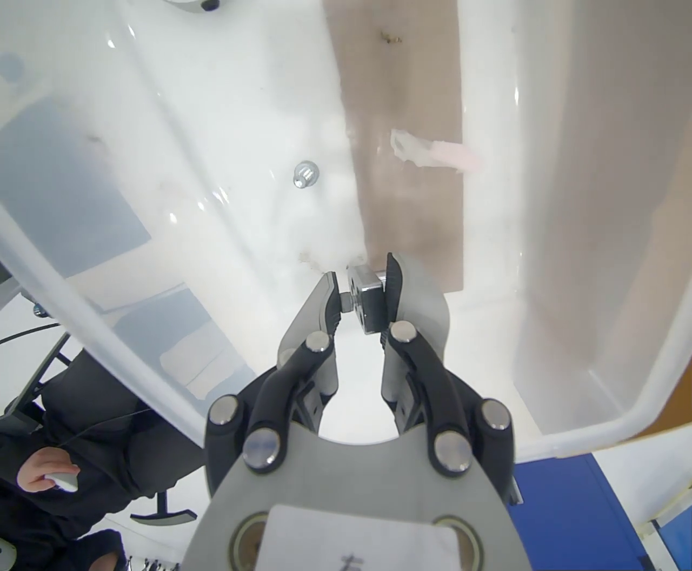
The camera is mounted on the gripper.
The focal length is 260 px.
Of the surface at (318, 154) and the surface at (540, 260), the camera is closer to the surface at (318, 154).
From the viewpoint of this photo, the small silver nut at pixel (306, 174) is 0.14 meters away.
The distance separating the small silver nut at pixel (306, 174) and the surface at (125, 366) is roughly 0.12 meters.
Between the surface at (485, 182) and the surface at (540, 260), the distance is 0.06 meters.
